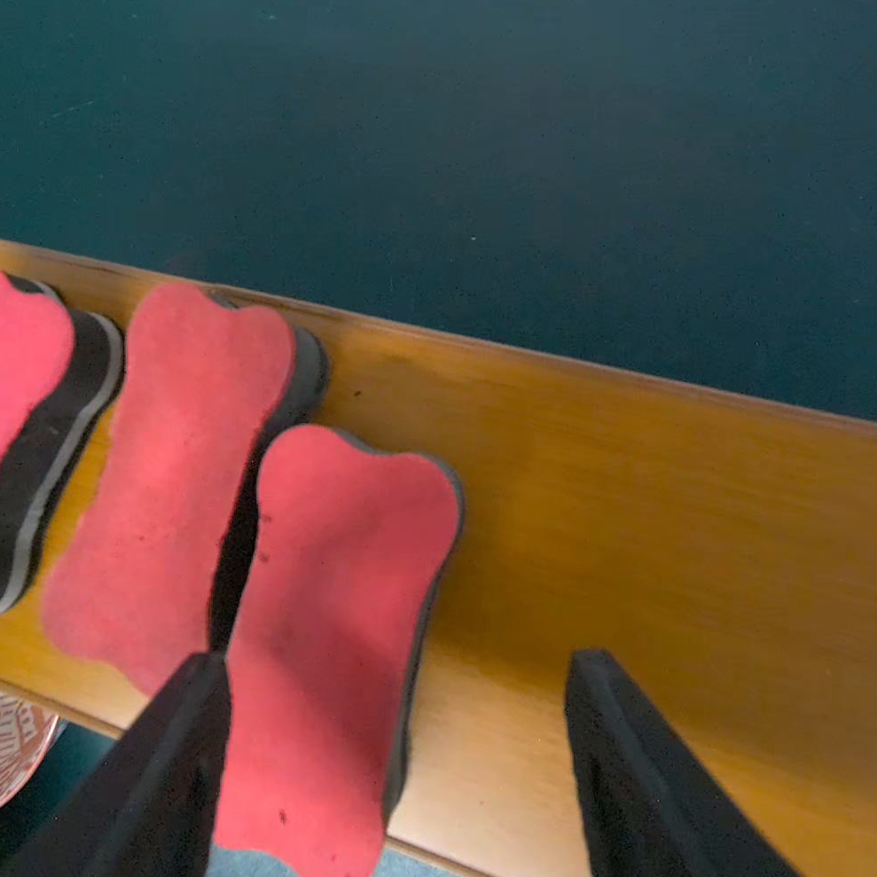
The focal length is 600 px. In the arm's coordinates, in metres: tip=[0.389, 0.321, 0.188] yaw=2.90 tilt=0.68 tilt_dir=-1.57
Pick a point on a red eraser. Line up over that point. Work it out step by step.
Red eraser: pixel (360, 513)
Where the gripper would land: (410, 688)
Error right in the image: about -0.009 m
Error up in the image: about 0.027 m
Image right, in the arm's axes = (cos(yaw), sin(yaw)) = (cos(2.90), sin(2.90)) = (-0.971, 0.239)
Image up, in the arm's axes = (-sin(yaw), cos(yaw)) = (-0.239, -0.971)
Move = error right * image right + error up * image up = -0.009 * (-0.971, 0.239) + 0.027 * (-0.239, -0.971) = (0.002, -0.028) m
New position = tip + move = (0.389, 0.321) + (0.002, -0.028) = (0.391, 0.293) m
Distance to move = sqrt(0.002^2 + (-0.028)^2) = 0.028 m
Lined up before moving (within 0.02 m)? 0.028 >= 0.02, so no
